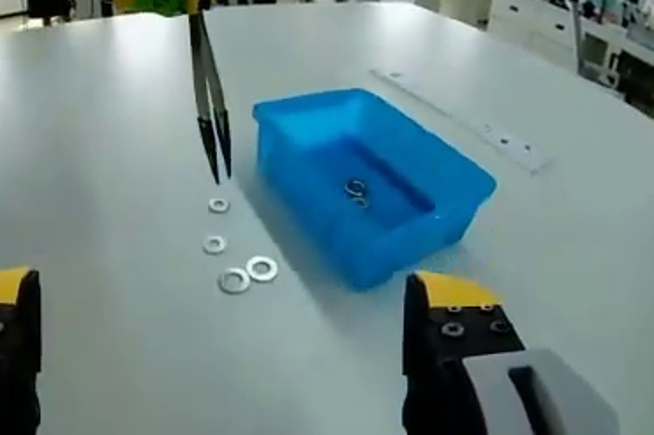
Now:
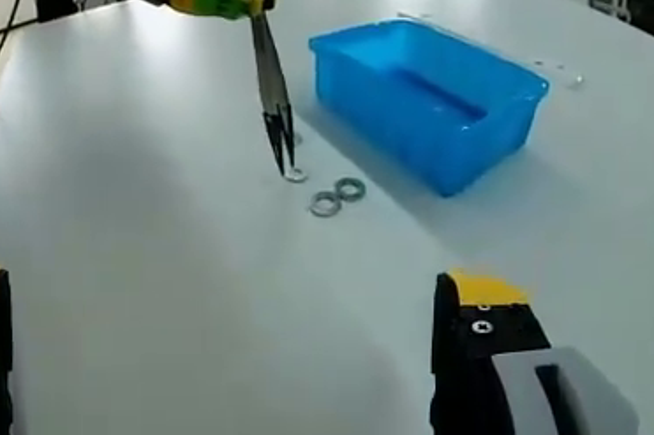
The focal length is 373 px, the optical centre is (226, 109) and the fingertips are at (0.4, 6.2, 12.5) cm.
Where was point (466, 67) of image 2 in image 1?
[417, 151]
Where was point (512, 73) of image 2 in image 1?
[461, 167]
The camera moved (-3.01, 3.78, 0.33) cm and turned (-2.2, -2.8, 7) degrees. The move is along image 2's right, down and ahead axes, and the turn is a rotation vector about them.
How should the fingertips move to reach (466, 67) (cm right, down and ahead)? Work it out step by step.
Match in image 1: (417, 151)
Lens distortion: too large to triangulate
Depth: about 26.7 cm
Right of the camera: about 20.3 cm
Down from the camera: about -3.6 cm
Offset = (right, down, depth) - fingertips = (20.3, -3.6, 26.7) - (0.4, 6.2, 12.5) = (19.9, -9.8, 14.2) cm
Would the fingertips close on that exact spot? no
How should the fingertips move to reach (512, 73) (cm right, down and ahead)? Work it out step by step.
Match in image 1: (461, 167)
Lens distortion: too large to triangulate
Depth: about 22.3 cm
Right of the camera: about 21.9 cm
Down from the camera: about -2.8 cm
Offset = (right, down, depth) - fingertips = (21.9, -2.8, 22.3) - (0.4, 6.2, 12.5) = (21.5, -9.0, 9.8) cm
Would the fingertips close on that exact spot? no
